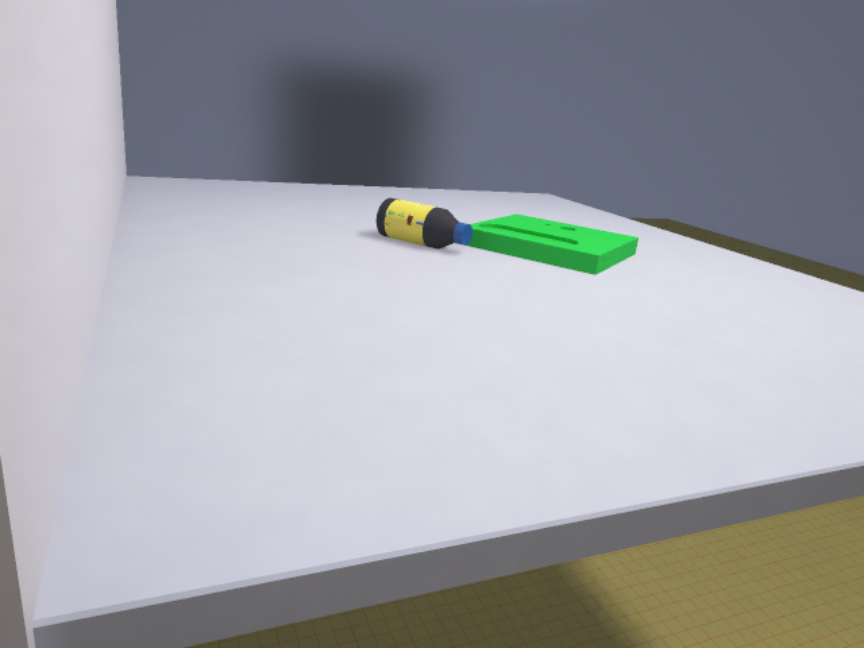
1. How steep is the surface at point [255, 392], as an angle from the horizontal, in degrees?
0
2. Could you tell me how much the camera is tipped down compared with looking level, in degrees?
19
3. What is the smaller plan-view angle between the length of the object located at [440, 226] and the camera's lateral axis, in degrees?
34
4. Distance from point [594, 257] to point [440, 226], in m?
0.21
